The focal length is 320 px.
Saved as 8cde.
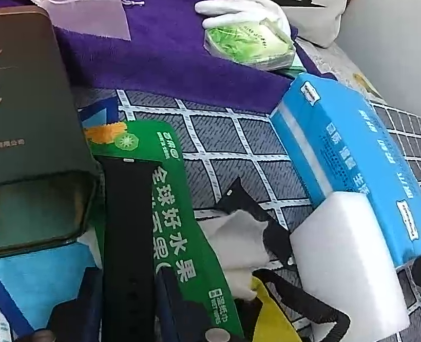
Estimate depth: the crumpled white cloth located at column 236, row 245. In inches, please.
5.7 in.
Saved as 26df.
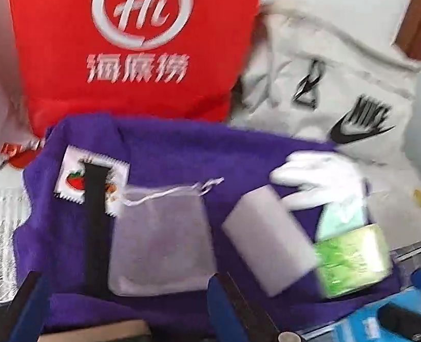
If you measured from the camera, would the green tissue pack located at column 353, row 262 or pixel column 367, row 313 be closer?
Pixel column 367, row 313.
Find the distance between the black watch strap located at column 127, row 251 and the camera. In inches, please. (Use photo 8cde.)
4.6 in.
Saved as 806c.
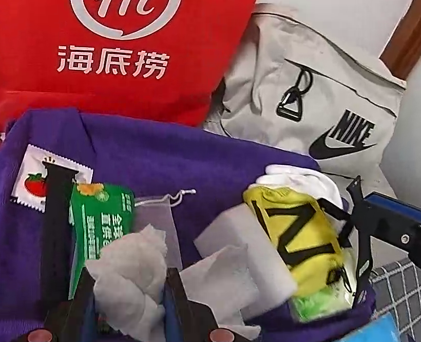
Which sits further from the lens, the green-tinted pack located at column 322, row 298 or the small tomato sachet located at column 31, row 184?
The green-tinted pack.
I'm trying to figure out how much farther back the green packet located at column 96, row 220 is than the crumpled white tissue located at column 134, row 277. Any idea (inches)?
5.1 in.
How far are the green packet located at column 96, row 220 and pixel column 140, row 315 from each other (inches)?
5.8 in.
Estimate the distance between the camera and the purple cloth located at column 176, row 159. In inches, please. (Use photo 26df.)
13.1 in.
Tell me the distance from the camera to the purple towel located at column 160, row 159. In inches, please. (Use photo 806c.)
12.2 in.
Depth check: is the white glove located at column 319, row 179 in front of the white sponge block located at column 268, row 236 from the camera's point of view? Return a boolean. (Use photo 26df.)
False
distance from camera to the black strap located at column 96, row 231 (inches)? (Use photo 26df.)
9.5 in.
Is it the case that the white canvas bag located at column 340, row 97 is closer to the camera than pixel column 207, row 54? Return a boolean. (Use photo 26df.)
False
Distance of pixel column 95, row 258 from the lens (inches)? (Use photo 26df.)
8.9 in.
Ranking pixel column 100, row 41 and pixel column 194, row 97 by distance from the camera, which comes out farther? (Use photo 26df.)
Pixel column 194, row 97.
